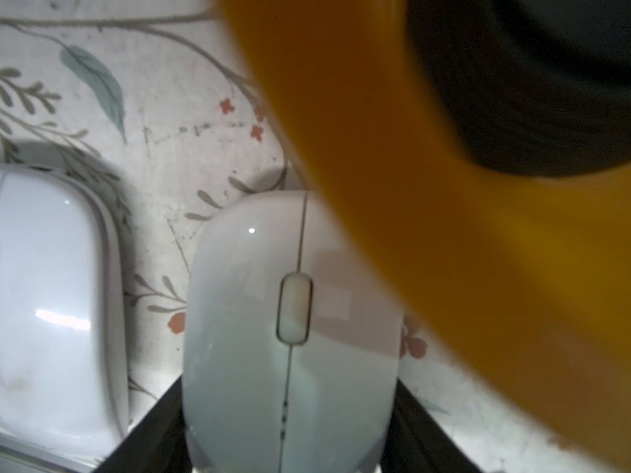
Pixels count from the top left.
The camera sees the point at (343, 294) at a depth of 6.8 cm.
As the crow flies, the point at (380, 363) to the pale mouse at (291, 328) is 2.5 cm.
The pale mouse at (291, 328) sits 6.6 cm from the camera.
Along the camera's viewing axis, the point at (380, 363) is 7.0 cm out.
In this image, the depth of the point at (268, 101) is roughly 6.8 cm.
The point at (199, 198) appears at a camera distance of 8.1 cm.
